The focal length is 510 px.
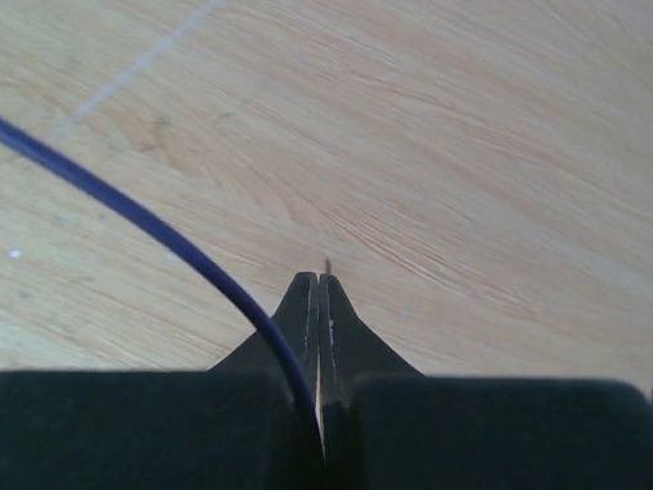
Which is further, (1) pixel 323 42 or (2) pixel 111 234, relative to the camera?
(1) pixel 323 42

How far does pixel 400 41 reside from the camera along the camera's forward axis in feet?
1.325

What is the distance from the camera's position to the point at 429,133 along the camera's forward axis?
401mm

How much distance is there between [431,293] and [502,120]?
6.19 inches

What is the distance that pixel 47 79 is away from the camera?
33.6 centimetres

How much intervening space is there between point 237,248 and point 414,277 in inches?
5.24

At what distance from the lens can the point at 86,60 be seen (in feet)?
1.127

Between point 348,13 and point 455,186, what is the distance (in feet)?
0.524

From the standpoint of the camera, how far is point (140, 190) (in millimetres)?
344

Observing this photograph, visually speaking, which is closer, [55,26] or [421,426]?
[421,426]

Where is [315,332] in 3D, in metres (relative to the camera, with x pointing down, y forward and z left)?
(0.017, 0.098, 0.002)

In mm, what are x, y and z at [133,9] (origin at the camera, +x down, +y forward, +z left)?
(-166, 355, 136)

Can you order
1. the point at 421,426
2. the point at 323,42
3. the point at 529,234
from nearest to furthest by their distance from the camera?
the point at 421,426 → the point at 323,42 → the point at 529,234

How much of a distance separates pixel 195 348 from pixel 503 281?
0.780 feet

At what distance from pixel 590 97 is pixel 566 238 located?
0.132 meters

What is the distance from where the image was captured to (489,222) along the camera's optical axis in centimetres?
40.6

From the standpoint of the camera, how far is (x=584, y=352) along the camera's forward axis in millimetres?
415

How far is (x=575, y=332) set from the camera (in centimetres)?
41.5

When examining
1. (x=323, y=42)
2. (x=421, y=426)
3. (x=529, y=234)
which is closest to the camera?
(x=421, y=426)

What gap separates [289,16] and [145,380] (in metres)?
0.394

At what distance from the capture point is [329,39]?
15.31 inches

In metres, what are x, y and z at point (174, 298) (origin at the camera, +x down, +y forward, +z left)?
(0.035, 0.343, 0.101)

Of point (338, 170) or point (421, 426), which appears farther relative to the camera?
point (338, 170)
